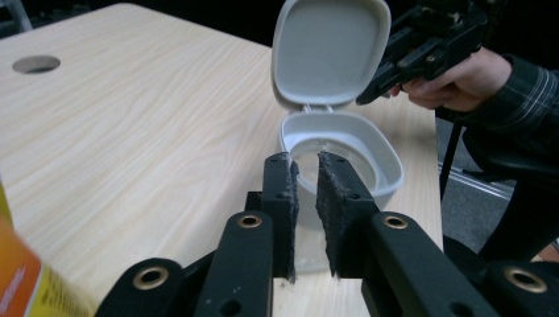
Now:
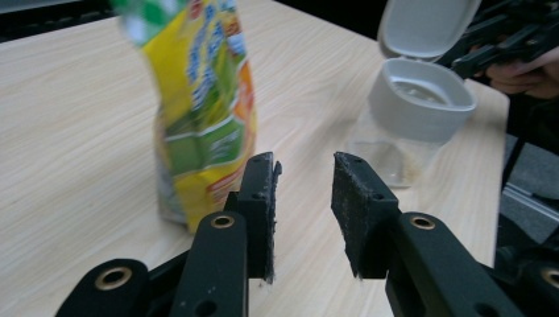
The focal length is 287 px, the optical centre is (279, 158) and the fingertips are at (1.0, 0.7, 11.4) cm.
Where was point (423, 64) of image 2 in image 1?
[334, 112]
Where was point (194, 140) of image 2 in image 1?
out of view
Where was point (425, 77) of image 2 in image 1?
[338, 128]
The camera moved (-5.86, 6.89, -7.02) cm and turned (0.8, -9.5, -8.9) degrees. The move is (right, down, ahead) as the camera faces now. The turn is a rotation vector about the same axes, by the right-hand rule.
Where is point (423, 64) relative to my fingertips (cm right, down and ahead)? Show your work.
Match in image 1: (334, 112)
Lens distortion: small
Corrected for the turn = (334, 112) rotated by (-0.8, 9.5, 8.9) degrees = (392, 127)
Shift in y = 127 - 64 = 63 px
Pixels from centre = 127 - 158 = -31 px
Depth = (focal length * move down - pixels from centre * move ahead) / shift = (287 * 6.89 - (-31) * (-7.02)) / 63 = (1977.43 - 217.62) / 63 = 1759.81 / 63 = 27.9 cm
Right of the camera: about 14.1 cm
Down from the camera: about -9.3 cm
From the fingertips = (right, down, depth) - fingertips = (14.1, -9.3, 27.9) - (1.0, 0.7, 11.4) = (13.1, -10.0, 16.5) cm
Between the fingers? no
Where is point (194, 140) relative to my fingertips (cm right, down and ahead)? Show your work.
Match in image 1: out of view, so can't triangulate
Estimated depth: about 12.3 cm
Right of the camera = (x - centre x) * depth / focal length = (194 - 279) * 12.3 / 287 = -3.6 cm
Down from the camera = (y - centre y) * depth / focal length = (140 - 158) * 12.3 / 287 = -0.8 cm
From the fingertips = (right, down, depth) - fingertips = (-3.6, -0.8, 12.3) - (1.0, 0.7, 11.4) = (-4.6, -1.5, 0.9) cm
Between the fingers? maybe
